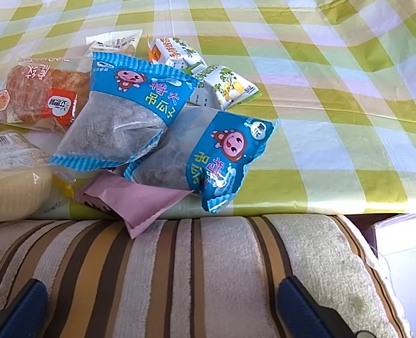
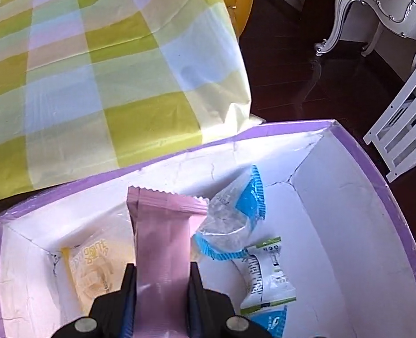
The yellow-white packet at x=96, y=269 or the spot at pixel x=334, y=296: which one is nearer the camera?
Weighing the yellow-white packet at x=96, y=269 against the spot at pixel x=334, y=296 for camera distance, the nearer is the yellow-white packet at x=96, y=269.
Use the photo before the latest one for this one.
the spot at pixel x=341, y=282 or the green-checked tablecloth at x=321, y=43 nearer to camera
The spot at pixel x=341, y=282 and the green-checked tablecloth at x=321, y=43 differ in depth, and the closer of them is the spot at pixel x=341, y=282.
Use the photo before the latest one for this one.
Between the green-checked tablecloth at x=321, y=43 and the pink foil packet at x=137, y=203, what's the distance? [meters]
The straight-line distance between the green-checked tablecloth at x=321, y=43 and the pink foil packet at x=137, y=203 is 0.368 m.
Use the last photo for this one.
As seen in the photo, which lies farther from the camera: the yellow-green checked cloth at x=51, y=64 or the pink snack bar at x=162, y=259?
Seen from the camera, of the yellow-green checked cloth at x=51, y=64 and the pink snack bar at x=162, y=259 the further one is the yellow-green checked cloth.
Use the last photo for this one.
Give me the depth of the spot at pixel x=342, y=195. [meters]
The distance from the camera to the spot at pixel x=342, y=195 is 0.261 m.
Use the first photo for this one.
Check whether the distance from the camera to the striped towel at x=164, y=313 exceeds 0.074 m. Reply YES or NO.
YES
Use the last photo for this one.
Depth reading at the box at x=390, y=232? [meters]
The camera sees the box at x=390, y=232 at a depth of 0.212 m.
